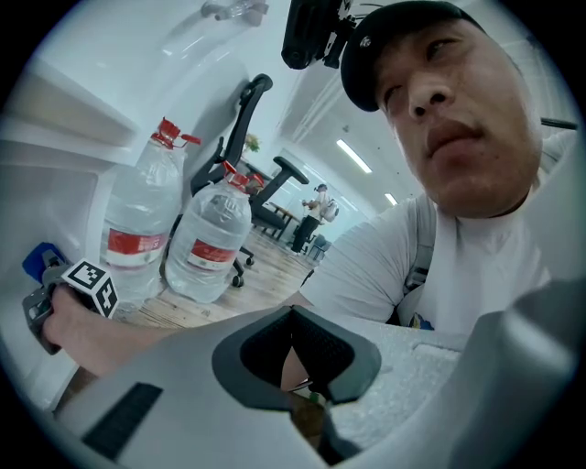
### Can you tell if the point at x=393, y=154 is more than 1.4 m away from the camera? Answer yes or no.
Yes

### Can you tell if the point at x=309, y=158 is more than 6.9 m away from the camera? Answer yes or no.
No

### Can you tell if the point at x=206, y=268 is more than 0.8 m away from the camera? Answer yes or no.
No

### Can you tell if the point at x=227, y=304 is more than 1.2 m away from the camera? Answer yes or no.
No

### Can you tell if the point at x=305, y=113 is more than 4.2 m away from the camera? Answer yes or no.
No

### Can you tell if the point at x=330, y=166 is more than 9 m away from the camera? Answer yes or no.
No

